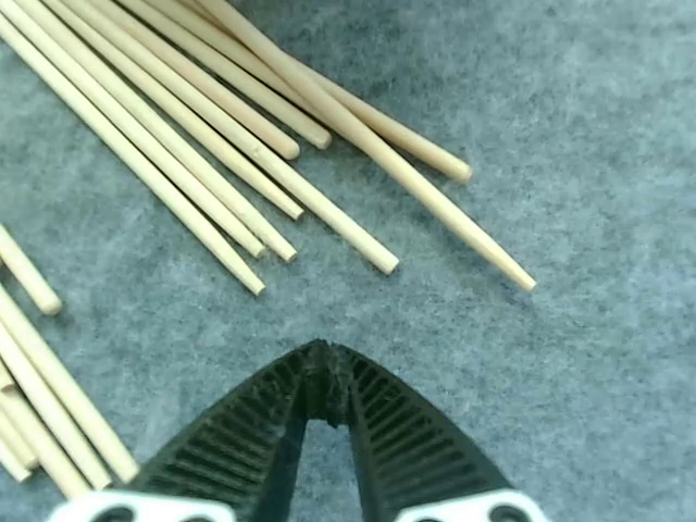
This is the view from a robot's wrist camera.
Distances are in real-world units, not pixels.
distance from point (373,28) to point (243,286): 9cm
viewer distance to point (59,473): 14cm
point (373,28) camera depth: 15cm
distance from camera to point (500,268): 14cm
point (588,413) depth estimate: 13cm
